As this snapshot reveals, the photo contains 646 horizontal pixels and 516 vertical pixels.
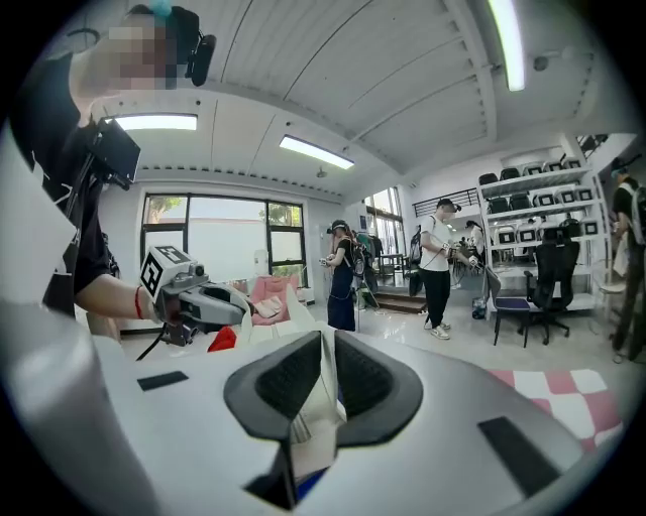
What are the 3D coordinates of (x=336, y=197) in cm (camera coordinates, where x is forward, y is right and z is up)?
(424.1, 31.9, 175.5)

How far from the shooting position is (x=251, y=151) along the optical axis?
2.10 meters

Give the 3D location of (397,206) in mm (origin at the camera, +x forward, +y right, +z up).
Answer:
(5643, 2879, 2069)

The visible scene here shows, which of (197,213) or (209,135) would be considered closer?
(209,135)

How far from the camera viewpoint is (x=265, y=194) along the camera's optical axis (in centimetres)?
317.1

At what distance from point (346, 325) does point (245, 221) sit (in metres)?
2.96

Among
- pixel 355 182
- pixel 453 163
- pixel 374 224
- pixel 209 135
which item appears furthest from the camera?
pixel 374 224

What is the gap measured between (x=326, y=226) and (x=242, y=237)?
189.3 cm

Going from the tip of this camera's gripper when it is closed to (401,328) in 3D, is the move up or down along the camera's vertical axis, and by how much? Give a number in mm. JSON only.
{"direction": "down", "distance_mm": 982}

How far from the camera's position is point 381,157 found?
2.38 metres

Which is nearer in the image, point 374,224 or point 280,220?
point 280,220

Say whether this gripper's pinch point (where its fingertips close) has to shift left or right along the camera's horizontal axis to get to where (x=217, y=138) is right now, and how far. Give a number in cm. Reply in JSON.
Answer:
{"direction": "left", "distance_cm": 157.6}

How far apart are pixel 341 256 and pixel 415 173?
266.1cm

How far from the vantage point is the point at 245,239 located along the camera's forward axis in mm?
3127

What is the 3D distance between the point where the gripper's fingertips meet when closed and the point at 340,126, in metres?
2.58

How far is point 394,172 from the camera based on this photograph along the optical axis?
281.4 cm

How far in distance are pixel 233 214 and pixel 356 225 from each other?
353.5cm

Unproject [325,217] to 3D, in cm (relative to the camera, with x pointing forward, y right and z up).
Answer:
(408.2, -0.3, 110.1)

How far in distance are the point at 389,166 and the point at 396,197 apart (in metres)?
3.58

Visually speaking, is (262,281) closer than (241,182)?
Yes

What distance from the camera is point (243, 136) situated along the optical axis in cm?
172.4

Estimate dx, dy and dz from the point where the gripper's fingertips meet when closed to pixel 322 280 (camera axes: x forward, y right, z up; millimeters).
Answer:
(3370, -65, -486)

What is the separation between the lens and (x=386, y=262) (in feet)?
14.55

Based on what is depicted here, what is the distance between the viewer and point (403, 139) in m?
2.02

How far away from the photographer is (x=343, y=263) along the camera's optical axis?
5.849 ft

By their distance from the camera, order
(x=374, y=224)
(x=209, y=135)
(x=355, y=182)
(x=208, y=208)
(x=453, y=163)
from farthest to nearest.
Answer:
1. (x=374, y=224)
2. (x=355, y=182)
3. (x=208, y=208)
4. (x=453, y=163)
5. (x=209, y=135)

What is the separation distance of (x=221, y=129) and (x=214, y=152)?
55.7 centimetres
